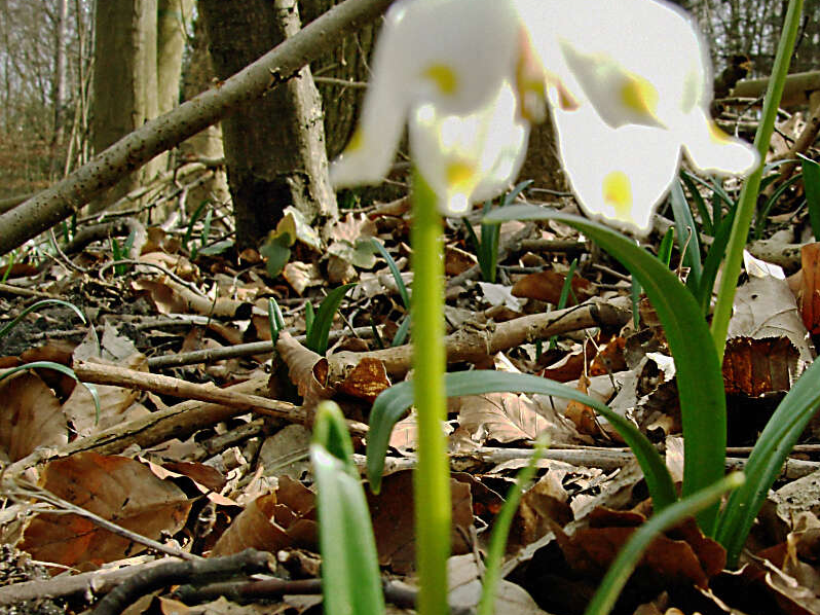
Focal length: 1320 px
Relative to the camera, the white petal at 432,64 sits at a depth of 14.9 centimetres.
